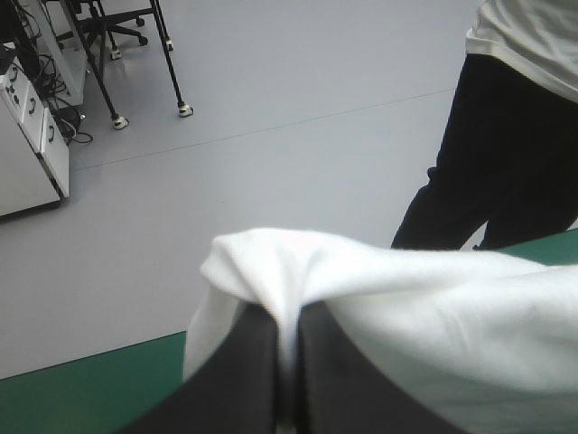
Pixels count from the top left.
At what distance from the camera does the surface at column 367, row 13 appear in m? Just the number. 3.30
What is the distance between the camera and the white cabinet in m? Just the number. 1.85
